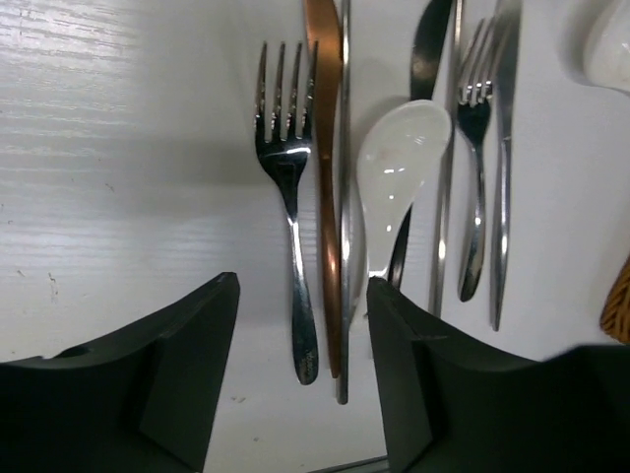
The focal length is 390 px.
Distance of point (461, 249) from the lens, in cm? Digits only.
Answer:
23.4
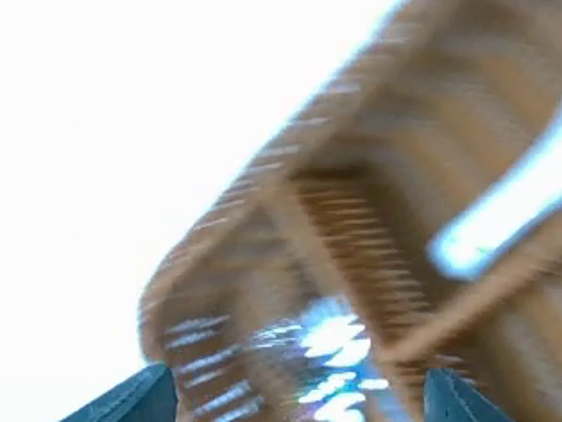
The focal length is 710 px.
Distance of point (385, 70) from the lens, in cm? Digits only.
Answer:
26.4
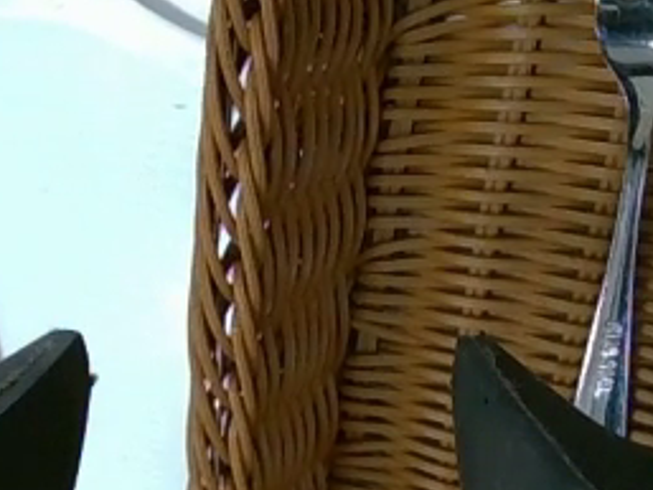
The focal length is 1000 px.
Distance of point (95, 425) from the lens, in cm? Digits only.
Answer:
34.1
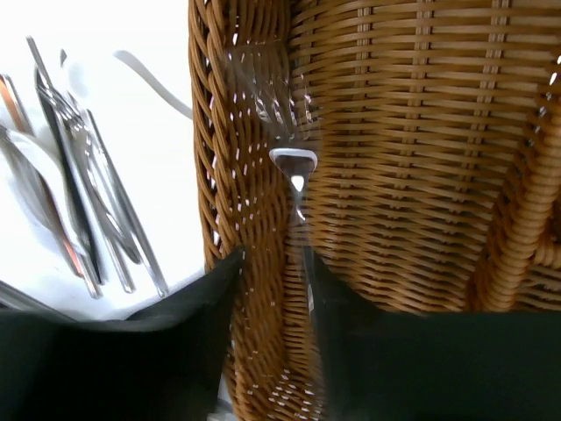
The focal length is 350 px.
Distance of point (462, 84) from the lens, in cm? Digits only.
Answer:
14.2
